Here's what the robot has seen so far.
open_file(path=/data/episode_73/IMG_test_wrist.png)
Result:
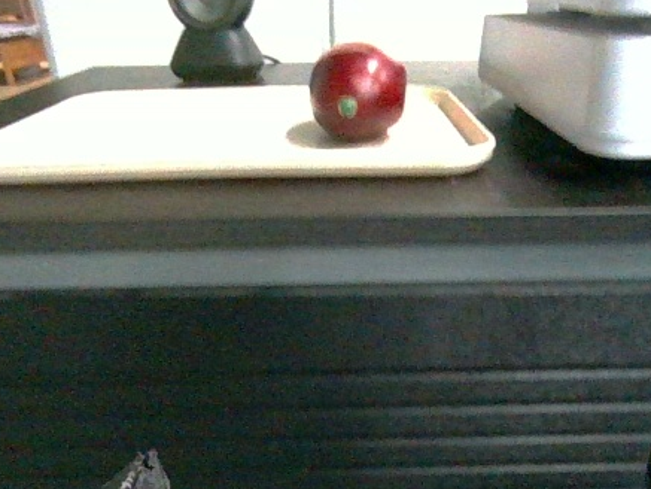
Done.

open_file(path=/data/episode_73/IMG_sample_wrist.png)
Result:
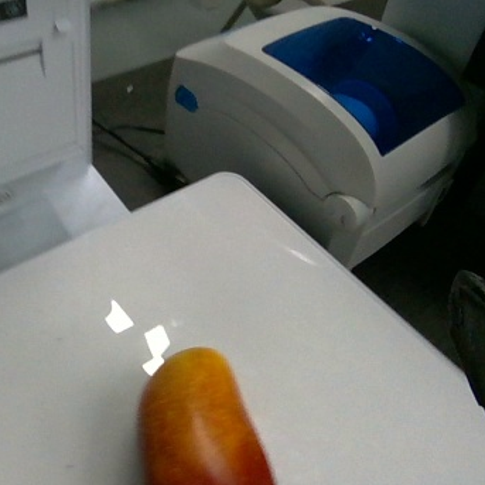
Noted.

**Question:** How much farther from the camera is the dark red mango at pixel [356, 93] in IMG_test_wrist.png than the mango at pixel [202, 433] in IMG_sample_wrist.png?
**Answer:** 9.3 centimetres

